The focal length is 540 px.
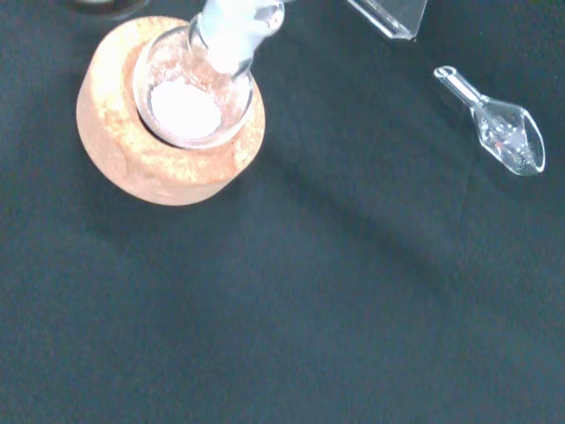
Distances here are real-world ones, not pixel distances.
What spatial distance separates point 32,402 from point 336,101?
22.3 cm

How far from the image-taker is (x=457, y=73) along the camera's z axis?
38.5cm

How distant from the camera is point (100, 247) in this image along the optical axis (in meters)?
0.225

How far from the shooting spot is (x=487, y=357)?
32.5 centimetres

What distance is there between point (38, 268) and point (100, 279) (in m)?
0.023

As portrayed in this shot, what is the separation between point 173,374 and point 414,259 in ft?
0.522

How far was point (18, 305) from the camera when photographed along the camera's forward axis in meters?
0.203

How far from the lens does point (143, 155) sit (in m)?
0.217

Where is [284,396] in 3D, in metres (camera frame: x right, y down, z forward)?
(0.000, 0.084, 0.248)

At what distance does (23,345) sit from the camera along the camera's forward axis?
0.656ft

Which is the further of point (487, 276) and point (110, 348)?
point (487, 276)

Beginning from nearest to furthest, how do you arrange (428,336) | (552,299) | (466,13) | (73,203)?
(73,203)
(428,336)
(552,299)
(466,13)

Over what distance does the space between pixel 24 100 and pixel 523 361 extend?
0.316 metres

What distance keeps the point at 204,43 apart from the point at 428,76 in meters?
0.226

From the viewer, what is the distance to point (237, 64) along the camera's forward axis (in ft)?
0.667

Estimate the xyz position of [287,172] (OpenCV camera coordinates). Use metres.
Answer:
(0.001, -0.022, 0.288)

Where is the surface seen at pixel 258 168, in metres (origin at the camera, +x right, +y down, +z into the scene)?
(-0.014, -0.023, 0.279)

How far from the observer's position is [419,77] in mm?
373

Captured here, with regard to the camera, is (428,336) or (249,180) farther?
(428,336)

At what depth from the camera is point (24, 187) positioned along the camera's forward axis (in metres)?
0.216

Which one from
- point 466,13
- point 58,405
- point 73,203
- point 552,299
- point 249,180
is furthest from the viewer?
point 466,13

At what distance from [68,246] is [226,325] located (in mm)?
75

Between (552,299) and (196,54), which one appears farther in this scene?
(552,299)
